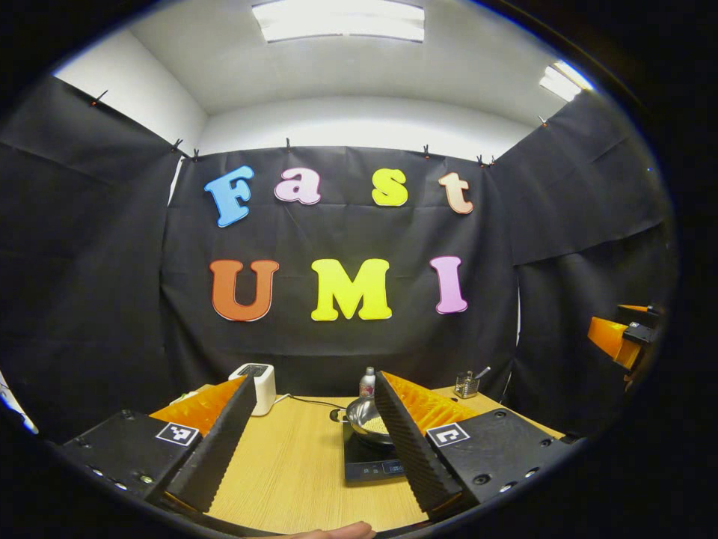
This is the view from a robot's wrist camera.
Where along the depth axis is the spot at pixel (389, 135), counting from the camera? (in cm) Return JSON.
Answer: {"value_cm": 148.6}
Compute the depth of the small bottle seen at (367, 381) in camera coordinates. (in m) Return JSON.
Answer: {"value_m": 0.652}
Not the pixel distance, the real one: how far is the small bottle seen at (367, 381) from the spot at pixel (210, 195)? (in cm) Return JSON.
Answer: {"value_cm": 114.5}
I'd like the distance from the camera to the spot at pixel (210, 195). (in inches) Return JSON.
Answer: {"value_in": 37.9}
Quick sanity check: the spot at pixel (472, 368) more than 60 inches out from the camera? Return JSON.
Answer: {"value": false}
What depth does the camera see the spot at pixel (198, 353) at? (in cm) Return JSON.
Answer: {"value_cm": 78.8}
